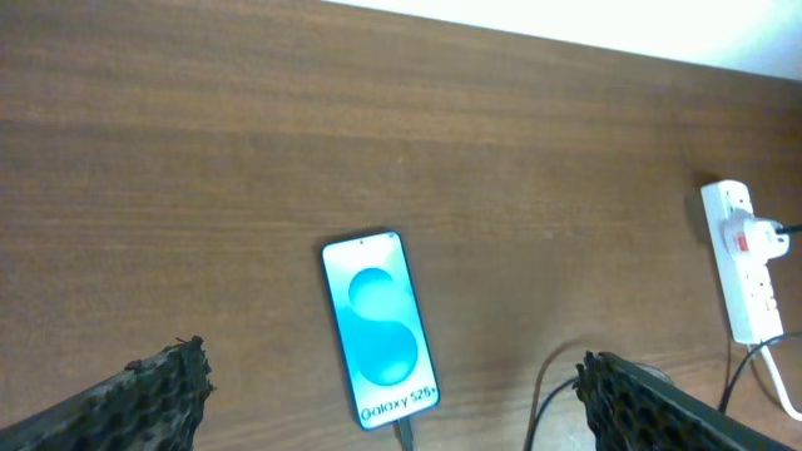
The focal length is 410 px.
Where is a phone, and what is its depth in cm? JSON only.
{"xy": [374, 302], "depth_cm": 35.4}
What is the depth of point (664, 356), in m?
0.46
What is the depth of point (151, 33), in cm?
34.7
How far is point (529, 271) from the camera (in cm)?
42.5
